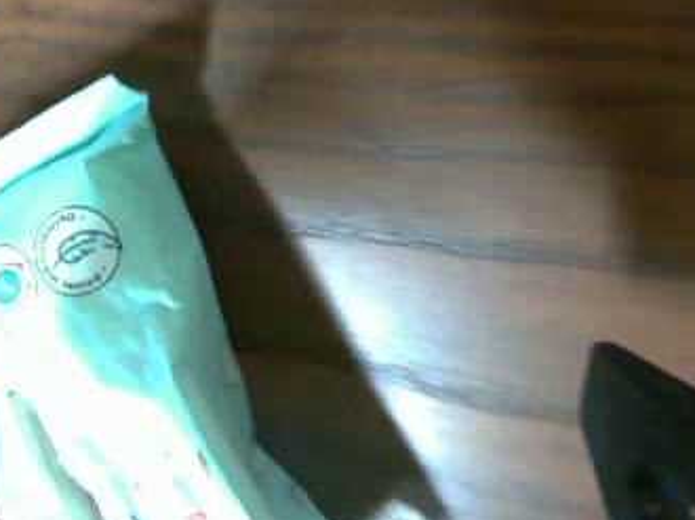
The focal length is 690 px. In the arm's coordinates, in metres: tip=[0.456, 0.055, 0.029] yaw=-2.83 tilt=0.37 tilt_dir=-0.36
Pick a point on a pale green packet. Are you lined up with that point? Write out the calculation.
Pale green packet: at (28, 283)
Going straight down, the gripper lands at: (328, 310)
Offset right in the image ≈ -0.043 m
Offset up in the image ≈ 0.012 m
Image right, in the arm's axes = (cos(yaw), sin(yaw)) = (cos(-2.83), sin(-2.83)) = (-0.952, -0.307)
Image up, in the arm's axes = (-sin(yaw), cos(yaw)) = (0.307, -0.952)
Move = offset right × image right + offset up × image up = -0.043 × (-0.952, -0.307) + 0.012 × (0.307, -0.952) = (0.045, 0.002) m
Goal = tip + move = (0.456, 0.055) + (0.045, 0.002) = (0.501, 0.057) m
Distance to move = √(0.045² + 0.002²) = 0.045 m
Lined up (within 0.02 m)? 0.045 ≥ 0.02, so no
